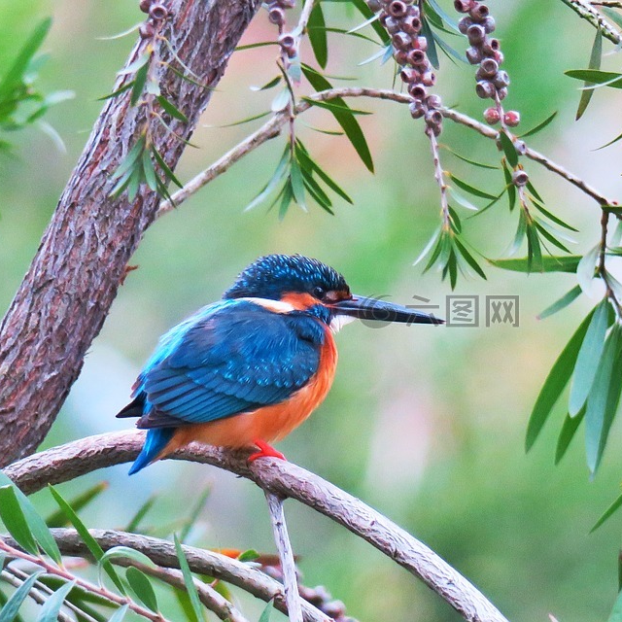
Q1. Before I do anything, I need to know how wide the green leaf at (604,397) is. No need to be exact. Don't use digits.
A1. one centimetre

Q2. Which one is closer up, the green leaf at (604,397) or the bird?
A2. the green leaf

Q3. Check whether the width of the bird is under 20 centimetres.
A3. yes

Q4. Next, the distance between the bird at (250,360) and the green leaf at (604,397). No need to be exact. Don't use digits.
A4. eighteen centimetres

Q5. How long would the green leaf at (604,397) be if I held it up to a ruler? No need to be exact. Don't use digits.
A5. five centimetres

